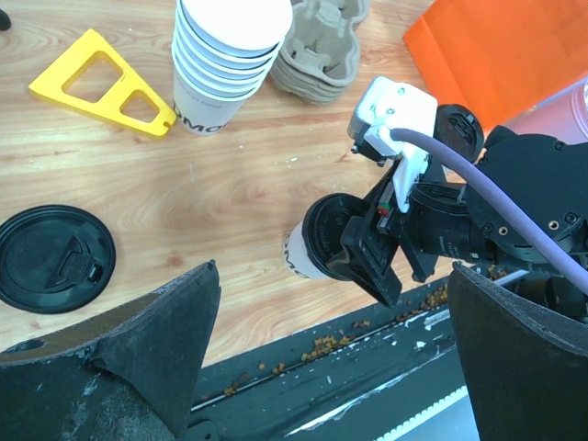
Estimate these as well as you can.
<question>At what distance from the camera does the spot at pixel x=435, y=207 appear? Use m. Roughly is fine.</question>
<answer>About 0.27 m from the camera.</answer>
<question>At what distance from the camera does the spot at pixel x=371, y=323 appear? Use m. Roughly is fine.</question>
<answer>About 0.53 m from the camera.</answer>
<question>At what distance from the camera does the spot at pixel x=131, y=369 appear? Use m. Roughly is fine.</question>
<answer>About 0.09 m from the camera.</answer>
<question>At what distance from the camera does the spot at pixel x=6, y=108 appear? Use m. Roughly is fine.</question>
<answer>About 0.42 m from the camera.</answer>
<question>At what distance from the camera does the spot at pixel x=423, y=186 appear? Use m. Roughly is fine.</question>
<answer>About 0.28 m from the camera.</answer>
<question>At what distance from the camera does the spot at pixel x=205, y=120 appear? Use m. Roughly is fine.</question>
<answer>About 0.44 m from the camera.</answer>
